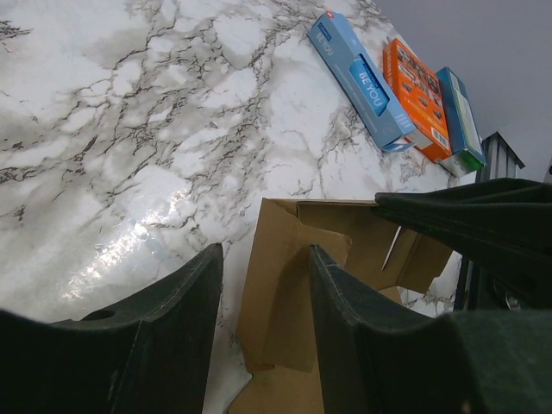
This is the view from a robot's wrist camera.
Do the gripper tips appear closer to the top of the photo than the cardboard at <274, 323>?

yes

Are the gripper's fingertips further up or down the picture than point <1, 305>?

up

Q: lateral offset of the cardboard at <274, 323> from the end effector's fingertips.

0.5 cm to the right

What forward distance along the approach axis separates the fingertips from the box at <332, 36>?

roughly 29.9 cm

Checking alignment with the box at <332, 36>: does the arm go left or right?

right

